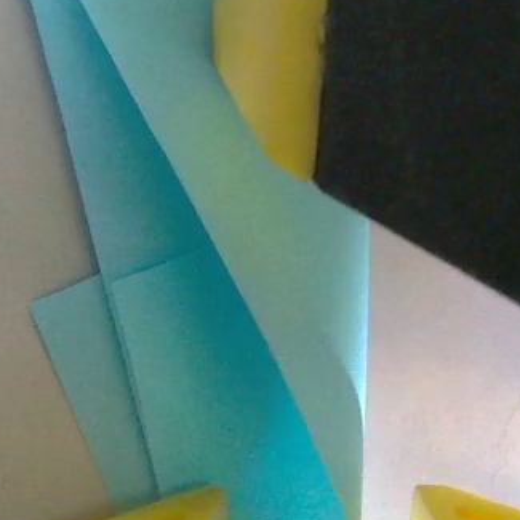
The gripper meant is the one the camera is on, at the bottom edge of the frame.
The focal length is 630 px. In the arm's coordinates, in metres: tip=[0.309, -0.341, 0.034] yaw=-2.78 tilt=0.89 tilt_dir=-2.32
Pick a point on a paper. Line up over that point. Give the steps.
Paper: pixel (196, 365)
Where the gripper would land: (280, 502)
Offset right in the image ≈ -0.013 m
Offset up in the image ≈ 0.023 m
Image right, in the arm's axes = (cos(yaw), sin(yaw)) = (cos(-2.78), sin(-2.78)) = (-0.935, -0.354)
Image up, in the arm's axes = (-sin(yaw), cos(yaw)) = (0.354, -0.935)
Move = offset right × image right + offset up × image up = -0.013 × (-0.935, -0.354) + 0.023 × (0.354, -0.935) = (0.020, -0.017) m
Target = tip + move = (0.309, -0.341) + (0.020, -0.017) = (0.329, -0.358) m
Length of the move = √(0.020² + (-0.017)²) = 0.026 m
Lined up before moving (within 0.02 m)? 0.026 ≥ 0.02, so no
